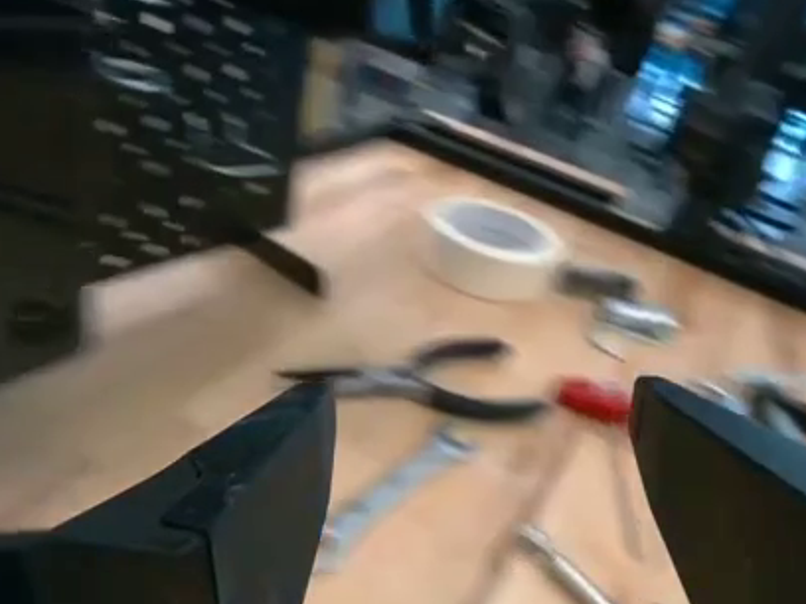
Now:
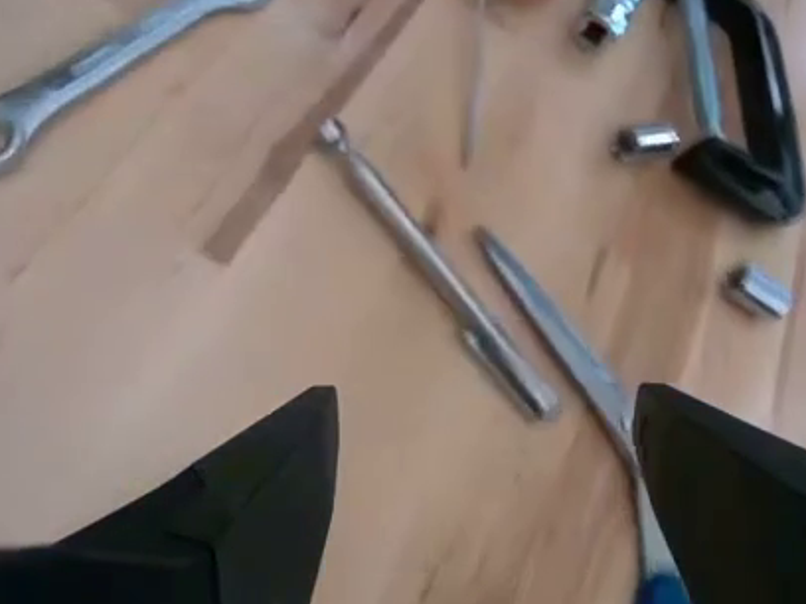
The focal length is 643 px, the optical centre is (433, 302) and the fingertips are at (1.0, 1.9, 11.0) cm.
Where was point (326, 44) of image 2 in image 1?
[514, 476]
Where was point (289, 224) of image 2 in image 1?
out of view
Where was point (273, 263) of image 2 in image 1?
out of view
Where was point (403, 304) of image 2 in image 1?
out of view
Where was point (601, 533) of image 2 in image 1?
out of view
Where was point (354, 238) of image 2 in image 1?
out of view
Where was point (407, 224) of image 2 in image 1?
[598, 598]
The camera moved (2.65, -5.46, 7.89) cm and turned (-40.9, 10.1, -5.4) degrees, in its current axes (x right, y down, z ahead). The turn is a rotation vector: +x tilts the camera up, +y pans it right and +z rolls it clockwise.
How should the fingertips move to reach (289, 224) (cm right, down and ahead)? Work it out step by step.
Match in image 1: out of view, so can't triangulate
Depth ~ 21.3 cm
Right of the camera = (x - centre x) * depth / focal length = (289 - 433) * 21.3 / 643 = -4.8 cm
Down from the camera = (y - centre y) * depth / focal length = (224 - 302) * 21.3 / 643 = -2.6 cm
From the fingertips = (right, down, depth) - fingertips = (-4.8, -2.6, 21.3) - (1.0, 1.9, 11.0) = (-5.8, -4.5, 10.3) cm
Would the fingertips close on that exact spot? no
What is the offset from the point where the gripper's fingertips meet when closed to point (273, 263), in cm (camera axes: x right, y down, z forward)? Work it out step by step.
Match in image 1: out of view, so can't triangulate
Depth ~ 20.6 cm
Right of the camera = (x - centre x) * depth / focal length = (273 - 433) * 20.6 / 643 = -5.1 cm
Down from the camera = (y - centre y) * depth / focal length = (263 - 302) * 20.6 / 643 = -1.2 cm
From the fingertips = (right, down, depth) - fingertips = (-5.1, -1.2, 20.6) - (1.0, 1.9, 11.0) = (-6.1, -3.1, 9.6) cm
Would the fingertips close on that exact spot? no
